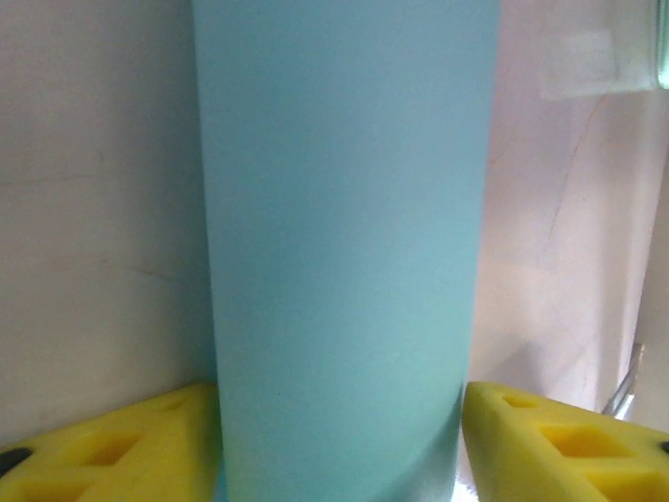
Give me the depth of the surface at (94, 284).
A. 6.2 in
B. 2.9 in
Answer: B.
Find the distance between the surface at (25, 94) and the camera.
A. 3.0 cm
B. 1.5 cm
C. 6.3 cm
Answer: C.
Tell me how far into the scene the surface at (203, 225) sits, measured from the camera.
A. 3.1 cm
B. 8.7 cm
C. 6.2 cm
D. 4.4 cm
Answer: B.
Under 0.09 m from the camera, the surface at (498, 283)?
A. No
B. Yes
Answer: A.
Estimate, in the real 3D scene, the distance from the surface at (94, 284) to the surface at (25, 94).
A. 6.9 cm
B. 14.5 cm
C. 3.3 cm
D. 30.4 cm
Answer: C.
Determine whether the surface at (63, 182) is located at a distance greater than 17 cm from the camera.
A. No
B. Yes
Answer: A.
